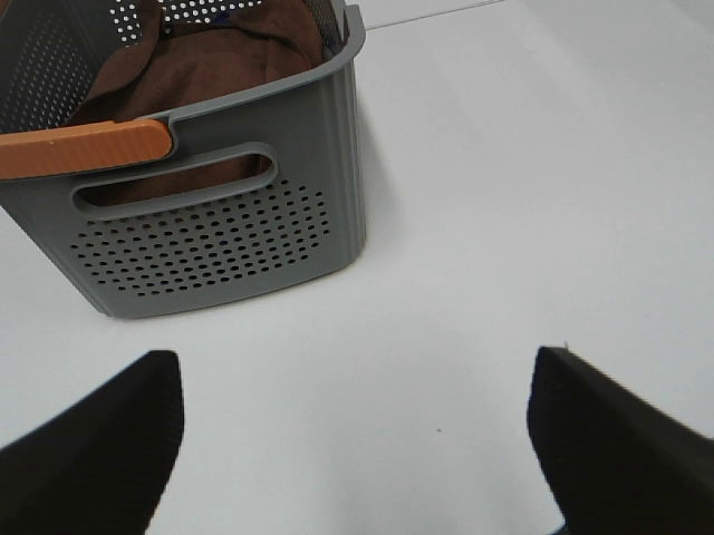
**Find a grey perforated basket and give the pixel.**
<223, 240>

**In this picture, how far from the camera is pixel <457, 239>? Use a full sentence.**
Pixel <457, 239> appears at a camera distance of 46.5 centimetres.

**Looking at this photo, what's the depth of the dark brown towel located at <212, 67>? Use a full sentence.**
The image puts the dark brown towel located at <212, 67> at a depth of 44.6 centimetres.

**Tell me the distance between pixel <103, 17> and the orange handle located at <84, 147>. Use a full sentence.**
The distance separating pixel <103, 17> and the orange handle located at <84, 147> is roughly 37.4 centimetres.

